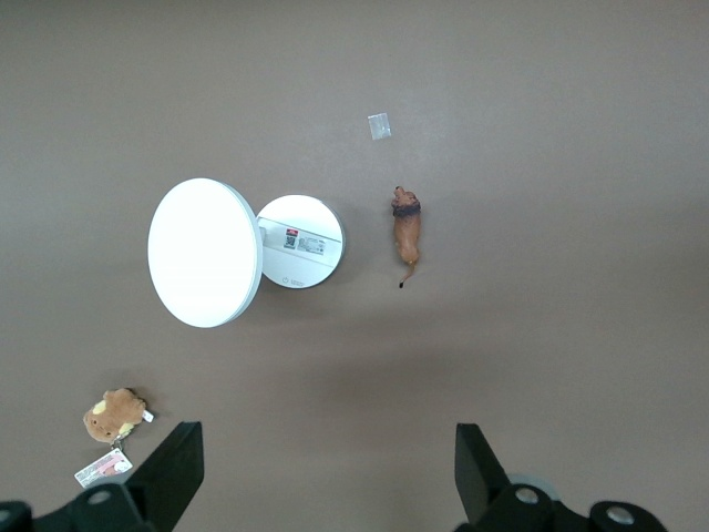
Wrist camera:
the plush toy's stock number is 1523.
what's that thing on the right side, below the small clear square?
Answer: it's a small brown animal figure with a dark mane and a thin tail.
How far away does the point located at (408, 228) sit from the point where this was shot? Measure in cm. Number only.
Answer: 50.7
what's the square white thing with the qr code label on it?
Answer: it's actually round, a white disc-shaped base with a label on it.
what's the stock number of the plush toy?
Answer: the plush toy's stock number is 1523.
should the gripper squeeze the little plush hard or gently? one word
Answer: gently
